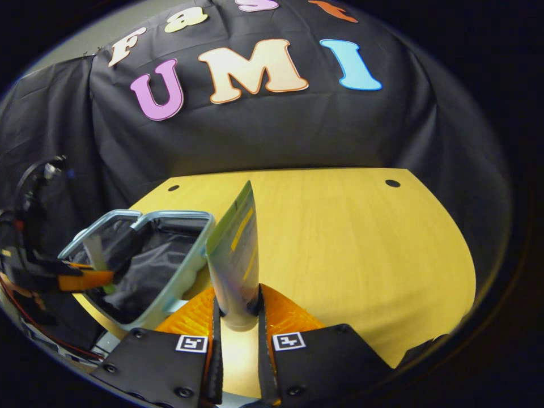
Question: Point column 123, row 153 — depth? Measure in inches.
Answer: About 23.4 inches.

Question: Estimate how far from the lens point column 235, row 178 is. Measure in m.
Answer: Depth: 0.682 meters.

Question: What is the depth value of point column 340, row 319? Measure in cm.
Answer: Depth: 21.6 centimeters.

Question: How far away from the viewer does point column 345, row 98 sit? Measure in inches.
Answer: Looks like 20.2 inches.

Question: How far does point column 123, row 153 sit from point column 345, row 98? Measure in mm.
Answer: approx 971 millimeters

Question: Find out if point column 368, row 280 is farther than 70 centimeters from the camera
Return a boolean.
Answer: False

